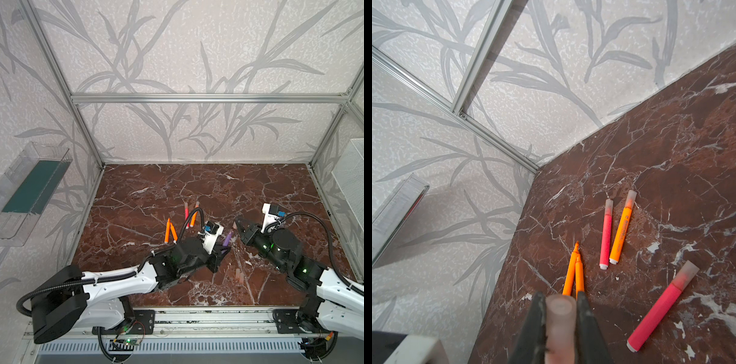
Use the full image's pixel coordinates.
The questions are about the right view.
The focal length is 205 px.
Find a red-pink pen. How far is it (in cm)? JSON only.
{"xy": [606, 232], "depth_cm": 39.6}
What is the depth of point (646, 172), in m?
0.407
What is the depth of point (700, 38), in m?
0.433
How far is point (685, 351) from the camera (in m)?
0.232
